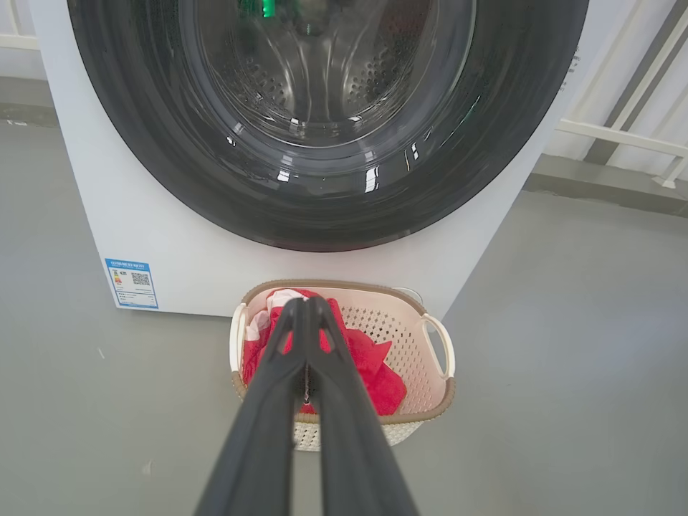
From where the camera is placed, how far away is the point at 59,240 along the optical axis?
672 millimetres

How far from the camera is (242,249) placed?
519 mm

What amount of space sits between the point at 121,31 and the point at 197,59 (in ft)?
0.26

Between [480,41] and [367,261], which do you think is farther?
[367,261]

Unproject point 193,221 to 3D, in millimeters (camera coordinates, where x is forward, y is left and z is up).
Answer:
(480, 214, 51)

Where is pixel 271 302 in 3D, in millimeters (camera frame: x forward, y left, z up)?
(522, 108, -68)

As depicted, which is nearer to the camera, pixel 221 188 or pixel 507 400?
pixel 221 188

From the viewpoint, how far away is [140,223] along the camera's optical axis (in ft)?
1.55

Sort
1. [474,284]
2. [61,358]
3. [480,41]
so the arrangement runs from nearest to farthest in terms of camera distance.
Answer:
[480,41] → [61,358] → [474,284]

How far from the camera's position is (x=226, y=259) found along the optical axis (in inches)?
20.85

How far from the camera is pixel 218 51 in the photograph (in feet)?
1.24

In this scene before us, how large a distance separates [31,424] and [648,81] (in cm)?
194.1

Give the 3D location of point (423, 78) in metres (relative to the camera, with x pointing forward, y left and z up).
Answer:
(0.406, -0.091, 0.205)

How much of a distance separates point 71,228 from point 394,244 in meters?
0.68

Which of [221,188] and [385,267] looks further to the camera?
[385,267]

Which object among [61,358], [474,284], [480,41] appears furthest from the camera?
[474,284]

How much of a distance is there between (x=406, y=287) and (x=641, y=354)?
1.931 ft

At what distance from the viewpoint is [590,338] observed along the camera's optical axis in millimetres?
811

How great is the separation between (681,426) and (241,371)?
78.5cm

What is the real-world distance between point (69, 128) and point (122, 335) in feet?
1.15

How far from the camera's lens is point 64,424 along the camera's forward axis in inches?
17.63

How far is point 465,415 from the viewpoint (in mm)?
597

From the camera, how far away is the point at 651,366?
0.78 metres
